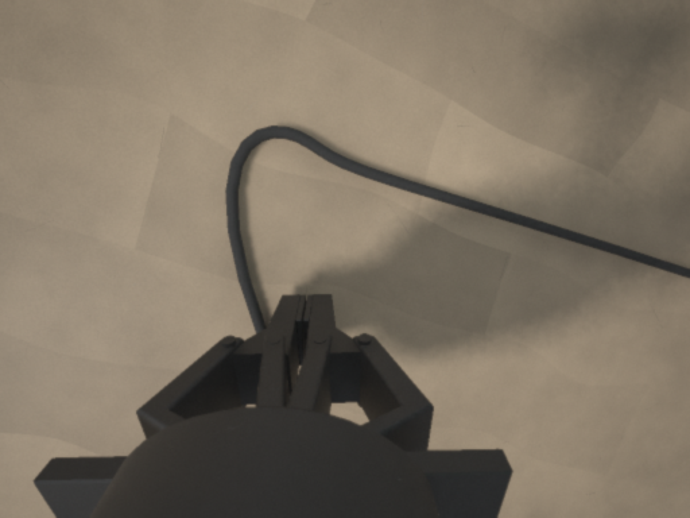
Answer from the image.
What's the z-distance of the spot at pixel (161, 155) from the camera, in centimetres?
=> 12.8 cm
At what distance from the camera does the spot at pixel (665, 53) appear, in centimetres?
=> 15.7 cm
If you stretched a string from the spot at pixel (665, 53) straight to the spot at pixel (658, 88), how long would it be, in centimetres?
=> 1.6 cm
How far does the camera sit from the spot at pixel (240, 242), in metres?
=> 0.134 m
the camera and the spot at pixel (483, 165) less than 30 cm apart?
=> yes
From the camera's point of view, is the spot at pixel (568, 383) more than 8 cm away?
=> yes
